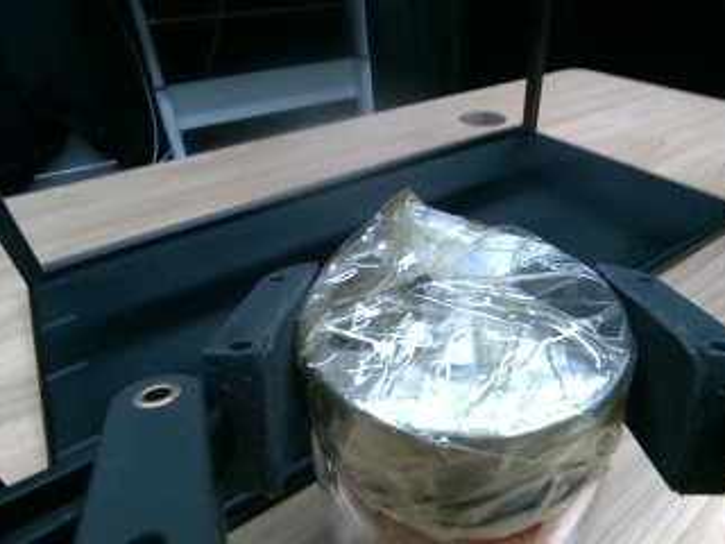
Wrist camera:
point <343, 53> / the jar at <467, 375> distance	165.9 centimetres
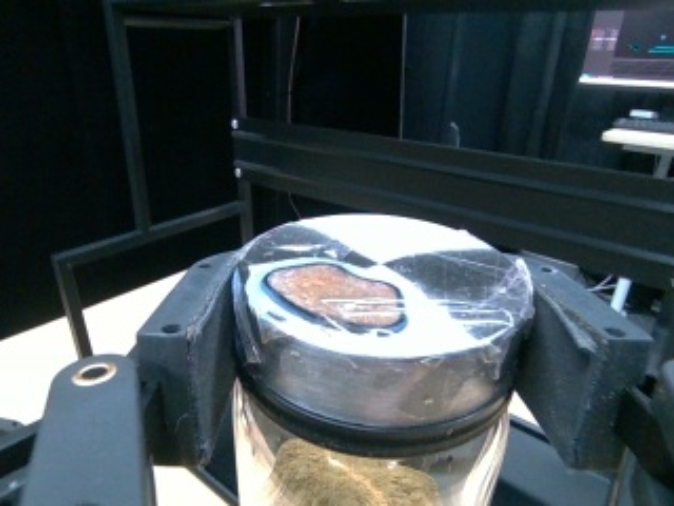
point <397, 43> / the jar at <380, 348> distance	152.7 centimetres
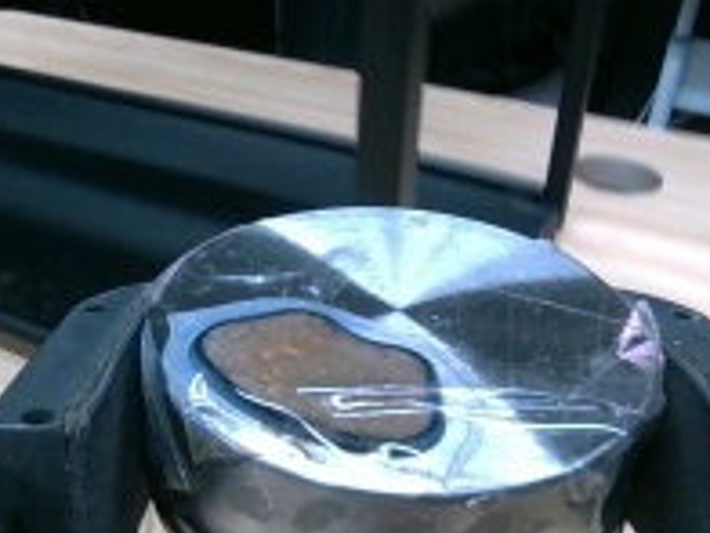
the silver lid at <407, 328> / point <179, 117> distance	36.2 centimetres
